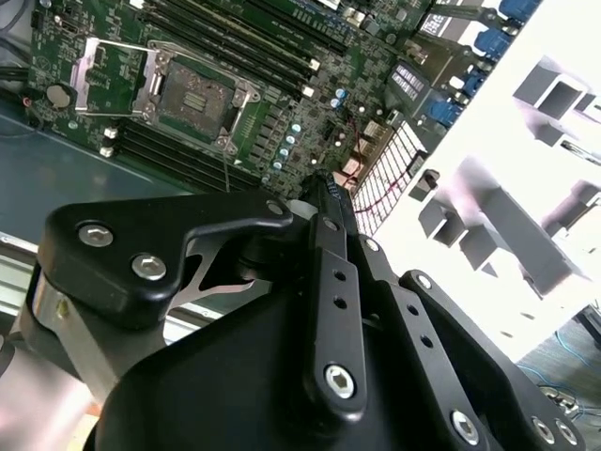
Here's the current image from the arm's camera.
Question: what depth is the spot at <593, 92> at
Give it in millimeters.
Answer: Looks like 329 millimeters.

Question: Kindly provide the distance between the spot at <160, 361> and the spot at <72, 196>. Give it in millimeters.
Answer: 294 millimeters or so.

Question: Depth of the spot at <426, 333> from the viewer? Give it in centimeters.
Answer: I'd estimate 8.9 centimeters.

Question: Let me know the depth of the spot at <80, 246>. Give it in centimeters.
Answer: Around 7.1 centimeters.

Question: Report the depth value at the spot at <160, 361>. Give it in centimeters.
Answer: Looks like 6.1 centimeters.

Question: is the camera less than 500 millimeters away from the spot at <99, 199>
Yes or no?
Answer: Yes.

